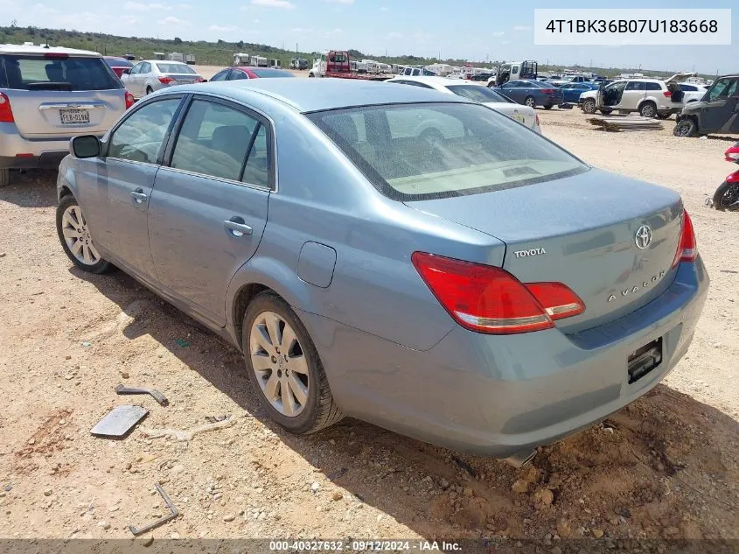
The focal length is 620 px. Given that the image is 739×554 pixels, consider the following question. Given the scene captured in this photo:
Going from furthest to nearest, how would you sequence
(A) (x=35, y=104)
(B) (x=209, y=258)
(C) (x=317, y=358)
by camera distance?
(A) (x=35, y=104)
(B) (x=209, y=258)
(C) (x=317, y=358)

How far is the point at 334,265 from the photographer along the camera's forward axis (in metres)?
2.58

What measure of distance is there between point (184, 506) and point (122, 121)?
9.55 ft

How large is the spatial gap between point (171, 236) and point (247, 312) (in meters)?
0.84

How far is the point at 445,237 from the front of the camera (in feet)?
7.37

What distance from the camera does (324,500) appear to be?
2715 millimetres

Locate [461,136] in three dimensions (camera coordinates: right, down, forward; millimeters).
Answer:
(474, -726, 3182)

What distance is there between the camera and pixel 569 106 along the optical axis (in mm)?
33000

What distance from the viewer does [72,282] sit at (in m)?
5.25

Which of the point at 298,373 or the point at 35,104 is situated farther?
the point at 35,104

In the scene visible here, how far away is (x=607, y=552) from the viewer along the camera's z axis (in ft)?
7.91

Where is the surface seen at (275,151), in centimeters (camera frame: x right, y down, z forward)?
(-46, -61, 300)

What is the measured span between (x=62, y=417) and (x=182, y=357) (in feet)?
2.73

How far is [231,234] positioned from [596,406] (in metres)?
1.90

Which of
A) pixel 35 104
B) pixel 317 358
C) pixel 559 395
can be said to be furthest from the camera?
pixel 35 104

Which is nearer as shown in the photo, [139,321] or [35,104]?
[139,321]

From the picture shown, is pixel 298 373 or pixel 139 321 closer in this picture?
pixel 298 373

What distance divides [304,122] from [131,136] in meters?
1.92

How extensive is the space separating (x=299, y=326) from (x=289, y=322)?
0.21 ft

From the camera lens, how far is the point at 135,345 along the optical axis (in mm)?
4164

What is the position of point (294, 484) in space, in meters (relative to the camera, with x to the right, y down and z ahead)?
(-0.34, 0.95, 2.82)

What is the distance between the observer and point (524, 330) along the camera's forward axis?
7.20 feet

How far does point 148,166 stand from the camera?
3.94 meters
